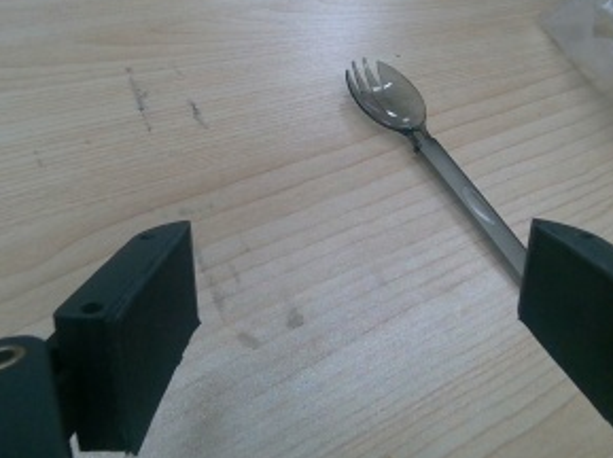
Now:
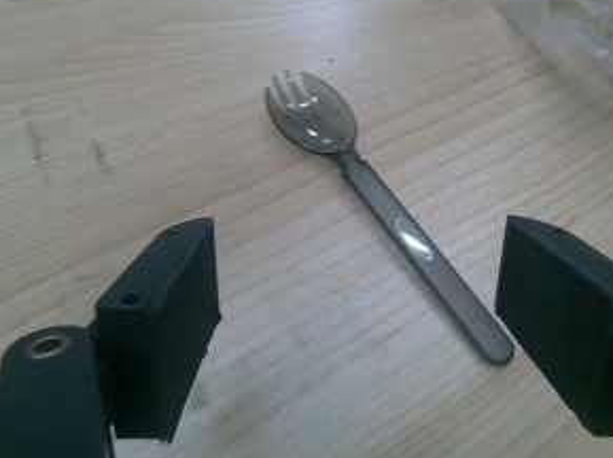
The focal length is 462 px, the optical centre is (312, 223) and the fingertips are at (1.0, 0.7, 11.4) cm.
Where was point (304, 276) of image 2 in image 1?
[382, 229]
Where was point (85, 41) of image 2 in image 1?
[178, 17]
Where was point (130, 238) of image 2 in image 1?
[226, 183]
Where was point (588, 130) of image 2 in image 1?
out of view
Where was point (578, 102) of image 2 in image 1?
[612, 112]
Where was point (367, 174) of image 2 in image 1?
[437, 150]
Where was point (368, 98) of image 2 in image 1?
[430, 90]
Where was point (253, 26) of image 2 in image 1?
[328, 20]
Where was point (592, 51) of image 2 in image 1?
out of view
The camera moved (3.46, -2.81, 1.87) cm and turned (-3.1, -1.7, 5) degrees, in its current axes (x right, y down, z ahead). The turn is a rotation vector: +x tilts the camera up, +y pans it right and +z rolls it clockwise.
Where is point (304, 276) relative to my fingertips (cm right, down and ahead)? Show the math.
Match in image 1: (382, 229)
Lens distortion: small
Corrected for the turn = (382, 229) rotated by (3.1, 1.7, -5) degrees = (395, 197)
Disparity in x = 395 - 304 = 91 px
Pixels from centre = 395 - 312 = 83 px
Depth = (focal length * move right - pixels from centre * move ahead) / disparity = (462 * 3.46 - 83 * 1.87) / 91 = (1598.52 - 155.21) / 91 = 1443.31 / 91 = 15.9 cm
Right of the camera = (x - centre x) * depth / focal length = (304 - 312) * 15.9 / 462 = -0.3 cm
Down from the camera = (y - centre y) * depth / focal length = (276 - 223) * 15.9 / 462 = 1.8 cm
From the fingertips = (right, down, depth) - fingertips = (-0.3, 1.8, 15.9) - (1.0, 0.7, 11.4) = (-1.3, 1.1, 4.5) cm
Between the fingers? no
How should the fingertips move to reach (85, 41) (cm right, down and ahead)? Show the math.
Match in image 1: (178, 17)
Lens distortion: small
Corrected for the turn = (178, 17) rotated by (3.1, 1.7, -5) degrees = (171, 1)
Disparity in x = 171 - 85 = 86 px
Pixels from centre = 171 - 312 = -141 px
Depth = (focal length * move right - pixels from centre * move ahead) / disparity = (462 * 3.46 - (-141) * 1.87) / 86 = (1598.52 - (-263.67)) / 86 = 1862.19 / 86 = 21.7 cm
Right of the camera = (x - centre x) * depth / focal length = (85 - 312) * 21.7 / 462 = -10.7 cm
Down from the camera = (y - centre y) * depth / focal length = (41 - 223) * 21.7 / 462 = -8.5 cm
From the fingertips = (right, down, depth) - fingertips = (-10.7, -8.5, 21.7) - (1.0, 0.7, 11.4) = (-11.7, -9.2, 10.3) cm
Between the fingers? no
